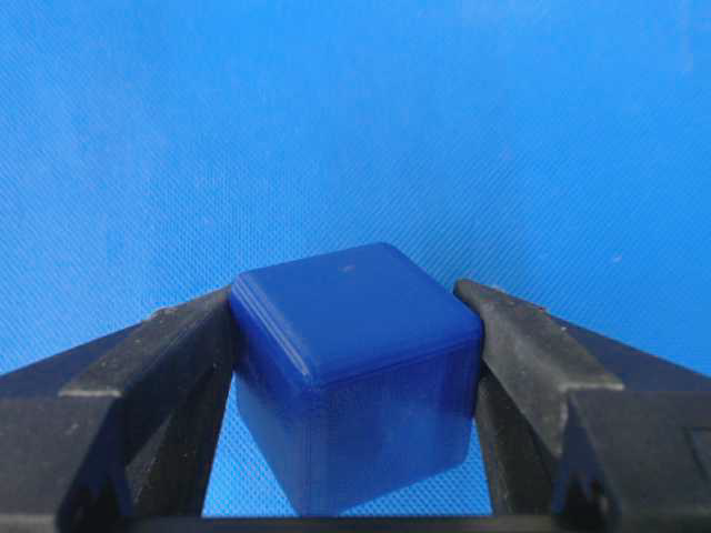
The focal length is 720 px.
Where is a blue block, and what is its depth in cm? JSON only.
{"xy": [356, 368], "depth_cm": 11.7}
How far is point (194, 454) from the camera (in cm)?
12.6
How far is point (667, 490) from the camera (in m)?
0.08
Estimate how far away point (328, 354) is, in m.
0.12
